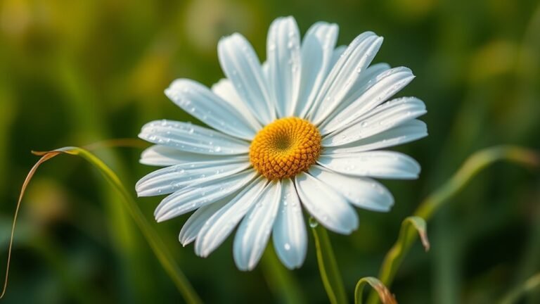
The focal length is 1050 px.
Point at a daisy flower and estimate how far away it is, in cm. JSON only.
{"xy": [283, 143], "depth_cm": 21.2}
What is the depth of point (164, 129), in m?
0.214
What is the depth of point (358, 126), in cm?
20.1
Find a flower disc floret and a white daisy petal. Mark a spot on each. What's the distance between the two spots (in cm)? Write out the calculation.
Flower disc floret: at (285, 148), depth ≈ 21.0 cm
White daisy petal: at (188, 176), depth ≈ 20.6 cm
Difference across the image ≈ 2.0 cm
Depth difference = 21.0 - 20.6 = 0.4 cm
Total distance = √(difference across the image² + depth difference²) = √(2.0² + 0.4²) = 2.0 cm
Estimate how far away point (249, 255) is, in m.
0.183
